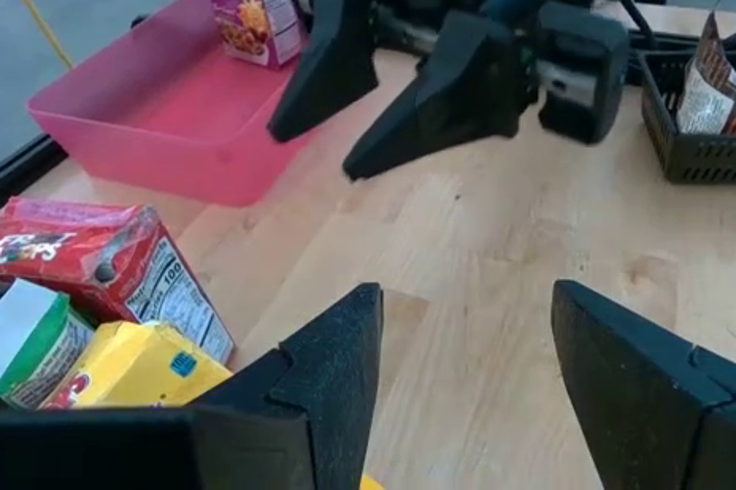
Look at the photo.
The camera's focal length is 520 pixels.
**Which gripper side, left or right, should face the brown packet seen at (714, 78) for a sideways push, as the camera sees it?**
right

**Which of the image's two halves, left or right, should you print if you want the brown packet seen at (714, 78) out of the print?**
left

